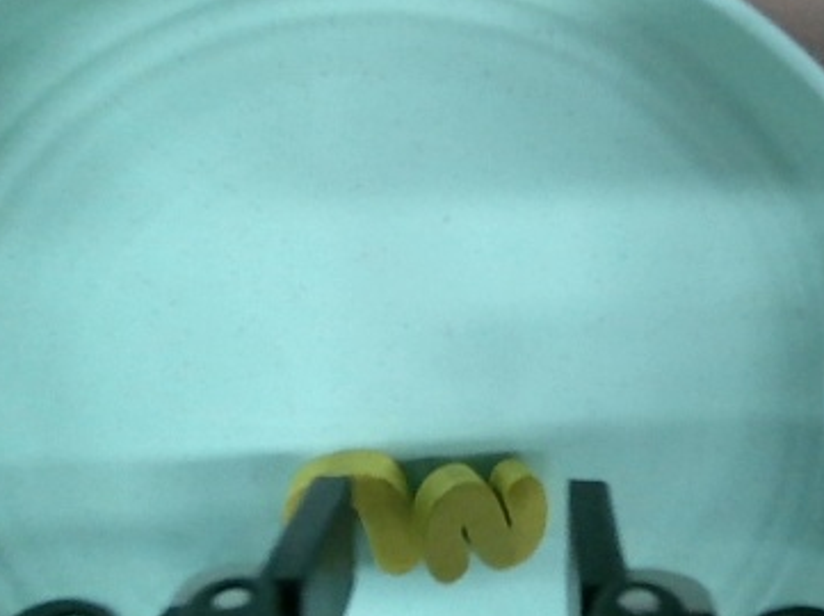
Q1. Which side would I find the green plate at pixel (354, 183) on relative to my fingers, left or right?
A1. Confirmed: left.

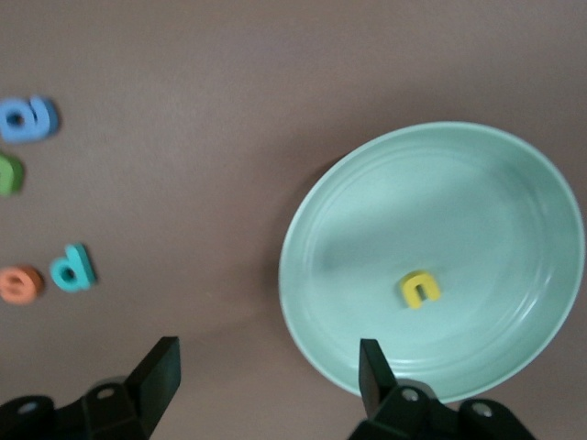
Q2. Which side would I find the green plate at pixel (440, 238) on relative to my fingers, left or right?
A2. Confirmed: right.

